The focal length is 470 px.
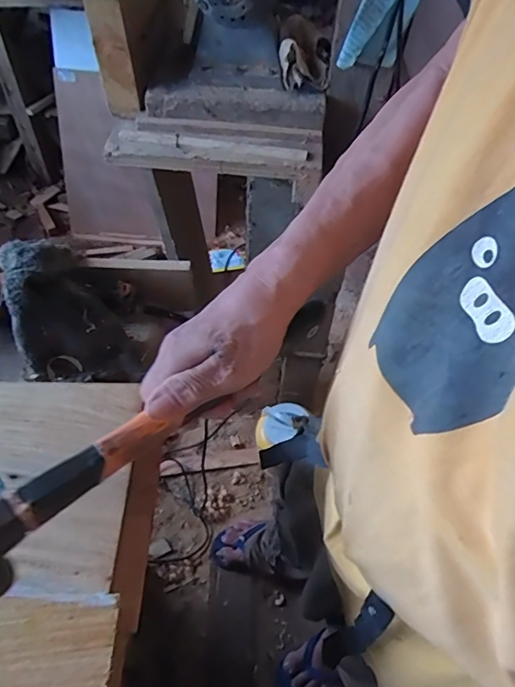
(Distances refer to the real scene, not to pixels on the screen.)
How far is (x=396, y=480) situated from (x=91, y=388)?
33.1cm

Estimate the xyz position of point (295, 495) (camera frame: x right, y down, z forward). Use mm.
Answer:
(48, 195, 610)

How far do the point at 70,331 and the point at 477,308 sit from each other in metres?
0.46

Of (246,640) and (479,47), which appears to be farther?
(246,640)

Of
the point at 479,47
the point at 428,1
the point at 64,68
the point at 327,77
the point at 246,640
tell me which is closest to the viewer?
the point at 479,47

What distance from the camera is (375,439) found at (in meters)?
0.25

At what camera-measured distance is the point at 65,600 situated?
14.66 inches

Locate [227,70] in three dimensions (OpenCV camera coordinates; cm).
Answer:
(-4.3, -39.2, 67.9)

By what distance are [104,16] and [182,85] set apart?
128 millimetres

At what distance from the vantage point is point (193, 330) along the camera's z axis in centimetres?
33.7

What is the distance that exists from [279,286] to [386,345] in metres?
0.12

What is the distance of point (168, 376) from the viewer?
13.01 inches

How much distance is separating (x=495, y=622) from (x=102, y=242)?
1953 mm

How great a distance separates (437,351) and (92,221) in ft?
6.37

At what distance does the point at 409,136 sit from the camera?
0.33 m

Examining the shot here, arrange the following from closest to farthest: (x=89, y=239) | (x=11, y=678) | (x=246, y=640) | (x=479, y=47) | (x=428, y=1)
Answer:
(x=479, y=47), (x=11, y=678), (x=428, y=1), (x=246, y=640), (x=89, y=239)

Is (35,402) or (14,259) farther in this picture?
(14,259)

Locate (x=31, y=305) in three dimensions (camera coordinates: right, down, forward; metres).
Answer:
(-0.242, -0.040, 0.510)

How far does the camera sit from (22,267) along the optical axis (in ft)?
1.80

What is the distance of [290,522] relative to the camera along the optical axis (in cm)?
67.1

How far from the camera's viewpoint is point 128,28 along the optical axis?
0.64 m

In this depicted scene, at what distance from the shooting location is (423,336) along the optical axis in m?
0.22
